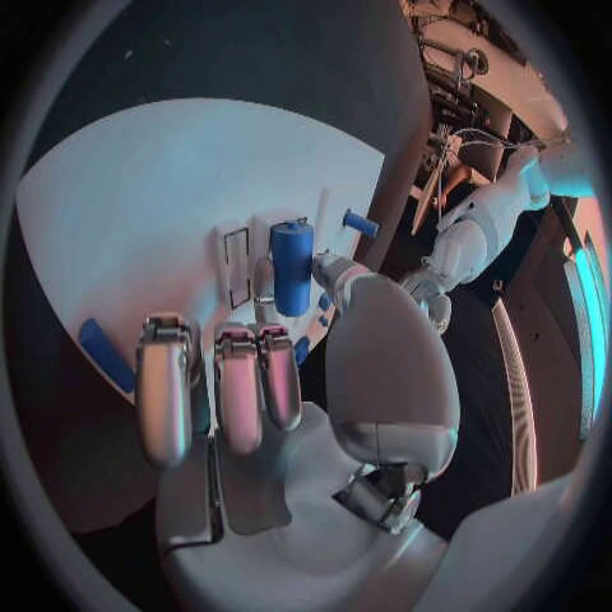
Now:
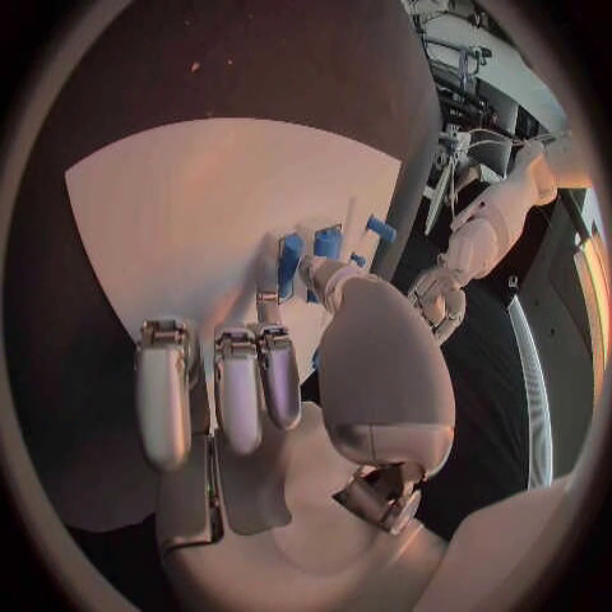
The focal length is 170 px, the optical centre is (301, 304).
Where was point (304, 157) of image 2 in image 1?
[261, 140]
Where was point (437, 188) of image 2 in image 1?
[426, 188]
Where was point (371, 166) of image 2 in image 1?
[349, 156]
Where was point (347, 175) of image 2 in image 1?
[318, 163]
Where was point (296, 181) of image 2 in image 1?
[252, 168]
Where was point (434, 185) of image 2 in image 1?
[422, 186]
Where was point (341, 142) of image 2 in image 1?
[310, 125]
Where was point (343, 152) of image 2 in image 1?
[313, 137]
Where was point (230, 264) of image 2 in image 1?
[174, 264]
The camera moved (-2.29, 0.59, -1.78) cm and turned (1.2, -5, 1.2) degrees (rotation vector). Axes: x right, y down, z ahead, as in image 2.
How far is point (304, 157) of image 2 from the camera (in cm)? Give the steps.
In image 1: (261, 140)
Lens distortion: too large to triangulate
Estimated depth ≈ 11.7 cm
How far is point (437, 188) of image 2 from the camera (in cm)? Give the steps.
In image 1: (426, 188)
Lens distortion: too large to triangulate
Estimated depth ≈ 101.0 cm
